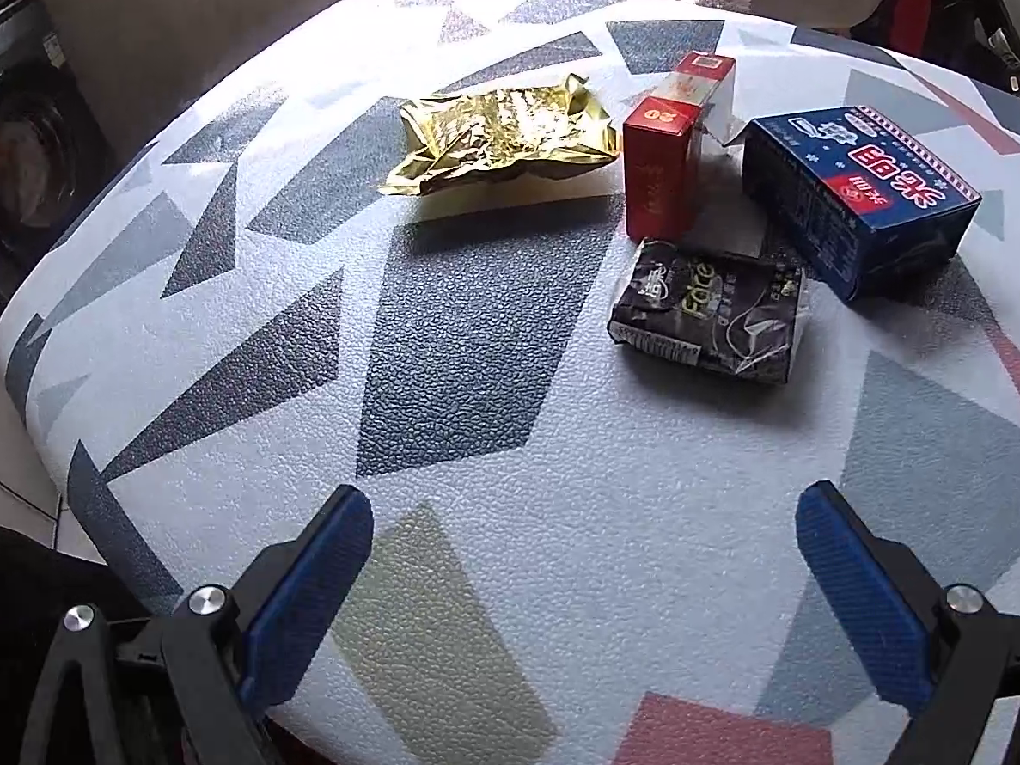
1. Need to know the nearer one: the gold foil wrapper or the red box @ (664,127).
The red box.
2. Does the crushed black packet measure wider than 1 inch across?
Yes.
